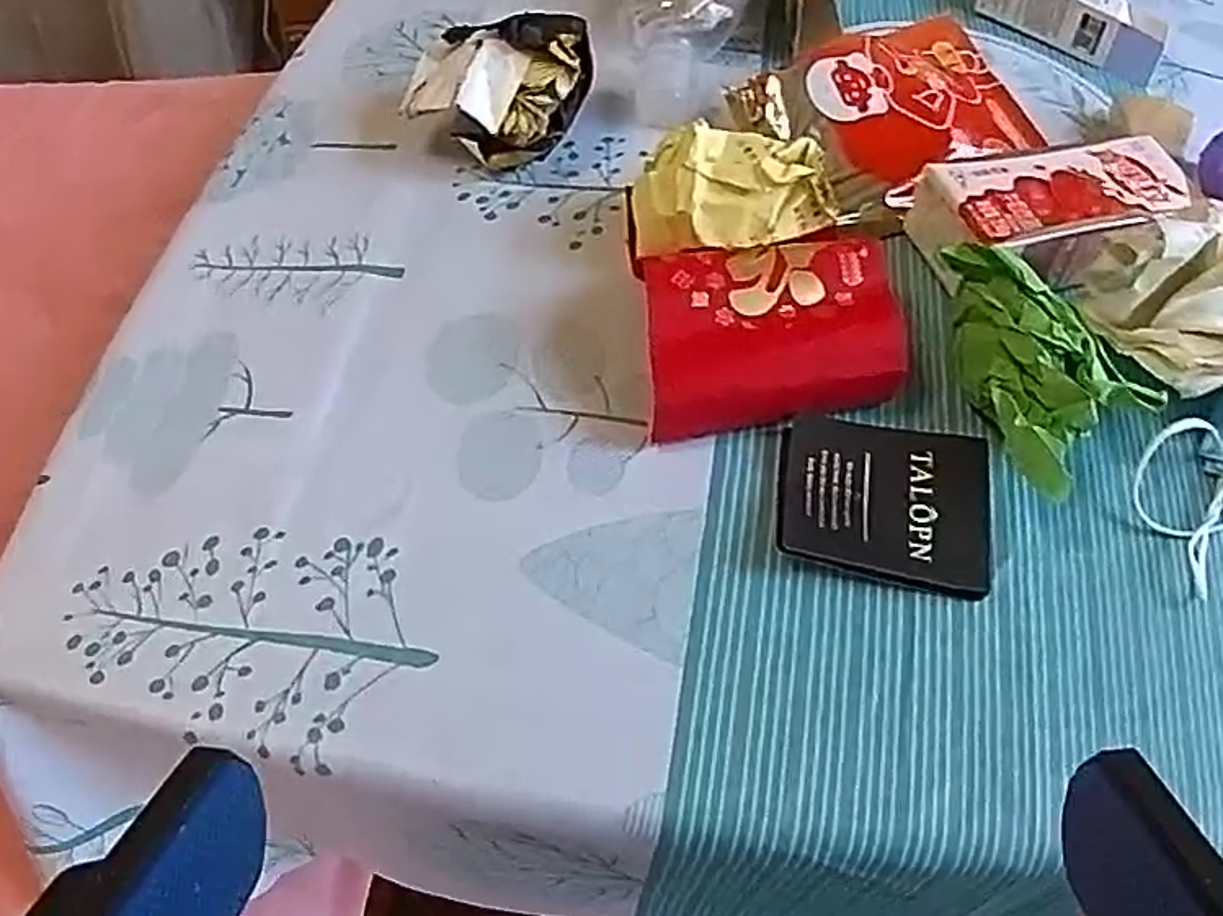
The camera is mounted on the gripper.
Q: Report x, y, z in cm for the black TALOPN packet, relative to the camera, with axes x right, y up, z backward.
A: [7.8, -0.8, -32.8]
